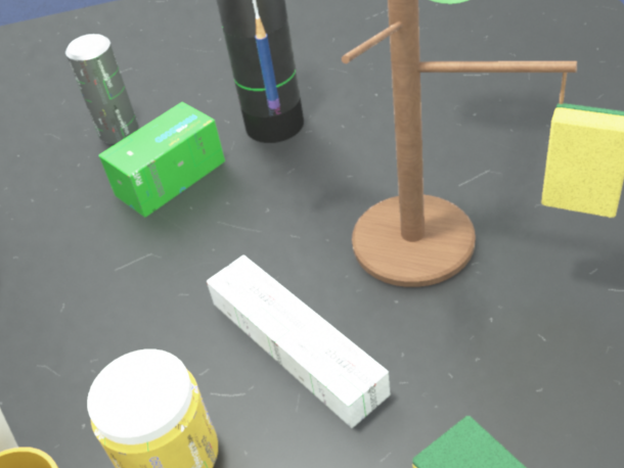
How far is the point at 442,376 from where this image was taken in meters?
0.708

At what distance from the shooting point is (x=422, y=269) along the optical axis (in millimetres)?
782

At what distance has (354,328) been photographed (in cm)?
75.8

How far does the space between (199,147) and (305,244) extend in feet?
0.604

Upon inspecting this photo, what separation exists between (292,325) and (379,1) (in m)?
0.653

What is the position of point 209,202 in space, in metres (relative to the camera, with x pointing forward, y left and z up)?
(0.913, 0.120, 0.036)

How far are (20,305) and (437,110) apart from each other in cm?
54.1

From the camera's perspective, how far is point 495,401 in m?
0.684

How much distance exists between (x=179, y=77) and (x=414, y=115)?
511mm

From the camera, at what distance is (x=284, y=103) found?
37.15 inches

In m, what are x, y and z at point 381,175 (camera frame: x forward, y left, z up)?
(0.911, -0.080, 0.068)

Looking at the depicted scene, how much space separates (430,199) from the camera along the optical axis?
0.852 m

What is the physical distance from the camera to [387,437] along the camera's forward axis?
671mm

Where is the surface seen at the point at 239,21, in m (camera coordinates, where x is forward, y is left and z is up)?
(0.860, 0.079, 0.233)

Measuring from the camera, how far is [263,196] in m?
0.909

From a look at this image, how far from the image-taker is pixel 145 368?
62.5 cm
